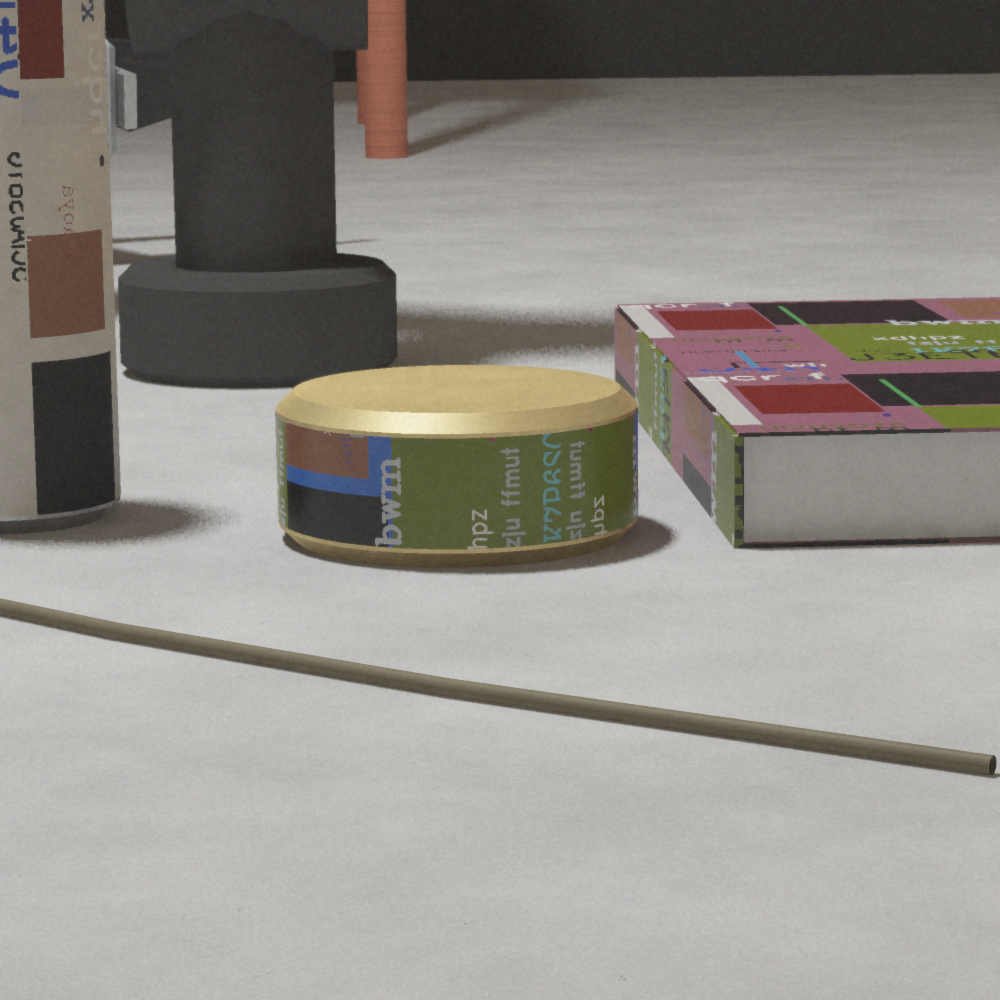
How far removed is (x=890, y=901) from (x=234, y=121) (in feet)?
1.83

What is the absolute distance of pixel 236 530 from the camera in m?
0.71

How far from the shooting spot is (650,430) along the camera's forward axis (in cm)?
83.9

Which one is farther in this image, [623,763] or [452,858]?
[623,763]

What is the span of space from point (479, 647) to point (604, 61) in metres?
2.51

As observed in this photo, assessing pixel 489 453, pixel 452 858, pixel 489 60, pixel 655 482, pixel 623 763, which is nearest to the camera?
pixel 452 858

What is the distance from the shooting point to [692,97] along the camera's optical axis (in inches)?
105.01

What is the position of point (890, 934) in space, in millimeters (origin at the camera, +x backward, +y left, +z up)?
(-418, -55, -61)

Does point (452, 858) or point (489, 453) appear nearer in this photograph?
point (452, 858)

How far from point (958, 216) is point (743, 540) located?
84.4cm

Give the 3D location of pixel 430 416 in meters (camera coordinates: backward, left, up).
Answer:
(-0.661, 0.015, 0.019)

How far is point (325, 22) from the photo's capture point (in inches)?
36.95

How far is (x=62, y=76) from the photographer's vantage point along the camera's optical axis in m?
0.69

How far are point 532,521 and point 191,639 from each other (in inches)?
4.14

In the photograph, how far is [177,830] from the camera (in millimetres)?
471

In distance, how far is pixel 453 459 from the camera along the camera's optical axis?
2.161ft

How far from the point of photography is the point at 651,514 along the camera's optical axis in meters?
0.73
